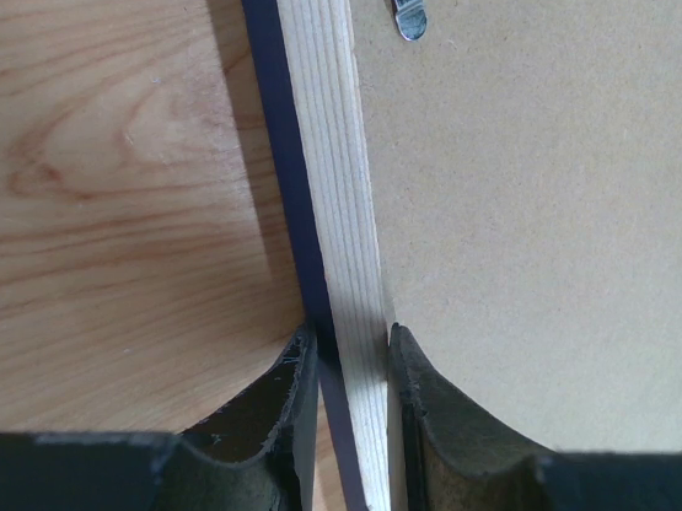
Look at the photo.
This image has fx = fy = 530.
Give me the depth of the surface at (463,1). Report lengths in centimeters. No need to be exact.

Roughly 13 cm from the viewpoint.

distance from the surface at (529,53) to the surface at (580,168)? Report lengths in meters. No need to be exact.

Approximately 0.05 m.

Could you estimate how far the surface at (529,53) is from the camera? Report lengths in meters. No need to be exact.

Estimated at 0.15 m.

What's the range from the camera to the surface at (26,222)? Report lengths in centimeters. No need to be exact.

Somewhere near 11 cm.

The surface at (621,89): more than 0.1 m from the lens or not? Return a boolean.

true

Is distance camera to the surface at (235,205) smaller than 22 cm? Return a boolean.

true

